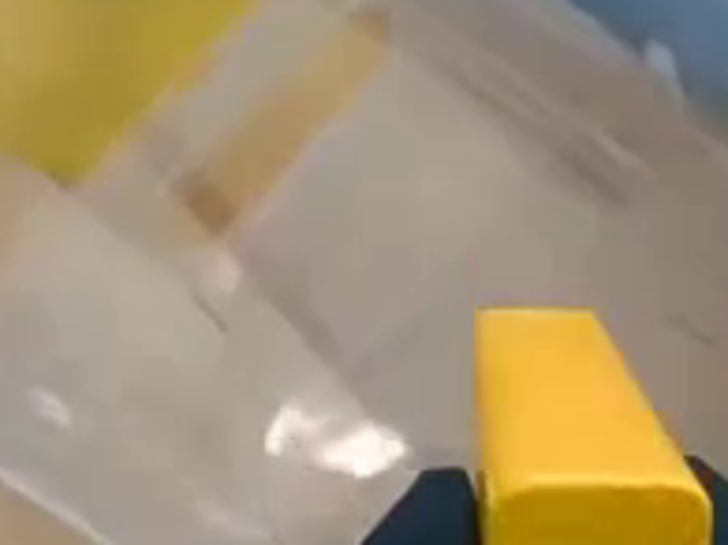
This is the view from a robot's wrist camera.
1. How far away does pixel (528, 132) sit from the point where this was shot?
26.8 centimetres
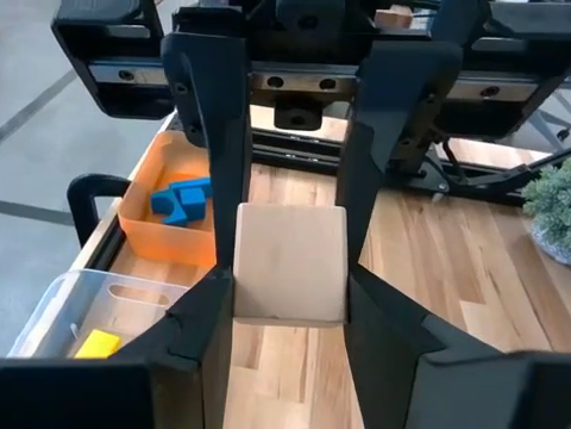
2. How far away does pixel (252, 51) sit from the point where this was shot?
15.6 centimetres
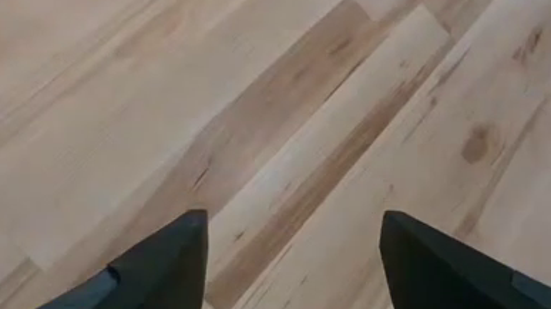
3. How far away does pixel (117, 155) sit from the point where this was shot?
26.1 centimetres
